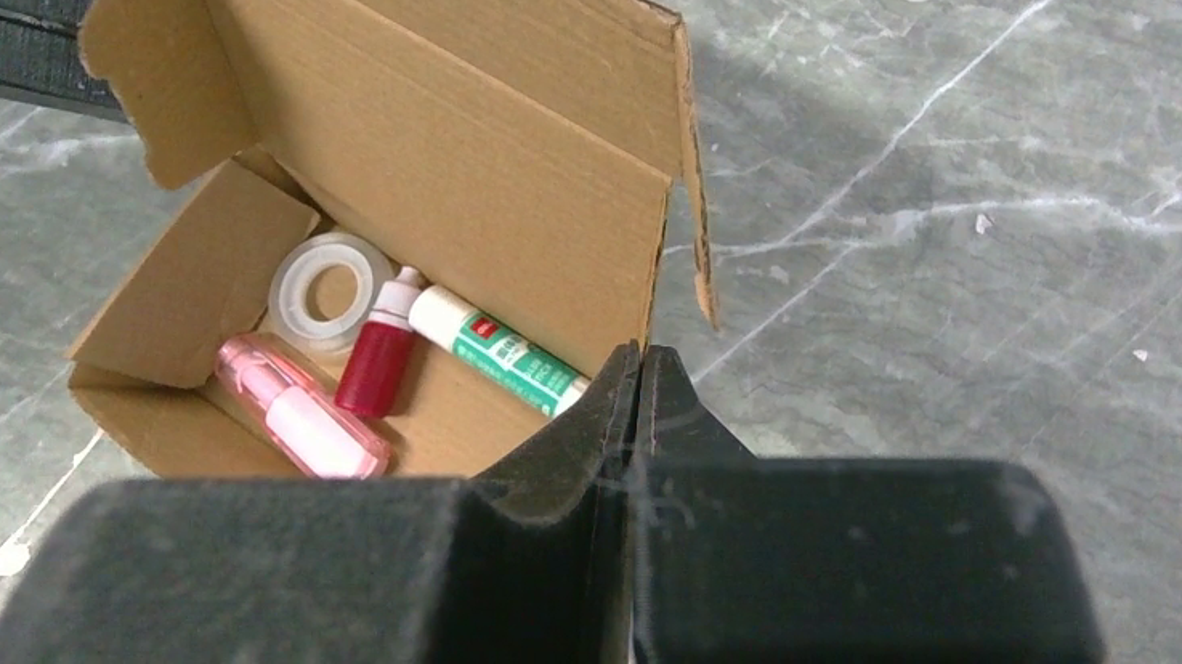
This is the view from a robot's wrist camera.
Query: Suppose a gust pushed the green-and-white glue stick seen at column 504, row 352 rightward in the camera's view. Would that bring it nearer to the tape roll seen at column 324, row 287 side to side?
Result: no
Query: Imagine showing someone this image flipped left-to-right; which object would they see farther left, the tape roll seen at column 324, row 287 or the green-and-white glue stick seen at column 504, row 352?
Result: the green-and-white glue stick
